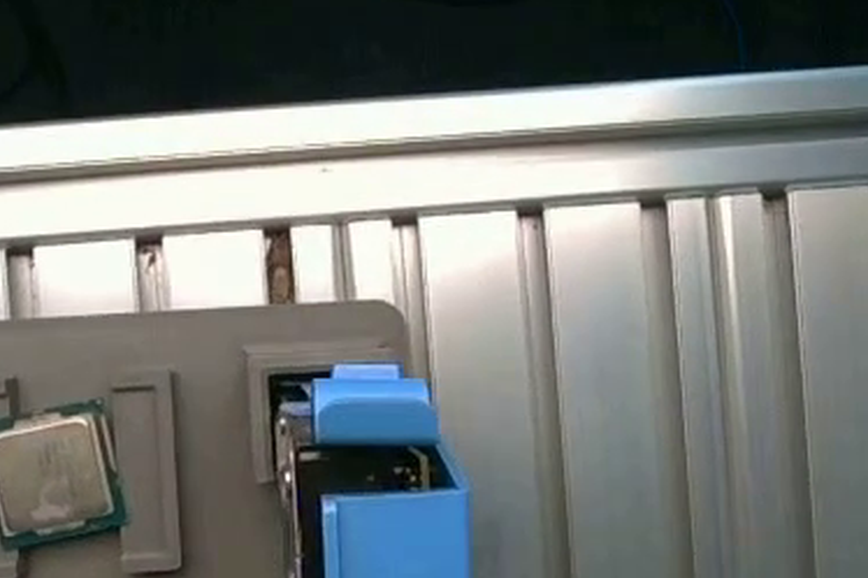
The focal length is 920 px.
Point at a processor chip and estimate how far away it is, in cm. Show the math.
Position in the image: (47, 460)
Endpoints: (40, 413), (66, 536)
Span in the image = sqrt((66 - 40)^2 + (536 - 413)^2) = 126 px
Real span ≈ 3.6 cm
Depth = focal length * real span / span in the image = 920 * 3.6 / 126 = 26.3 cm
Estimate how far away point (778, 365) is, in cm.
29.4
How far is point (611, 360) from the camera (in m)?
0.29
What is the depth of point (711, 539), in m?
0.29
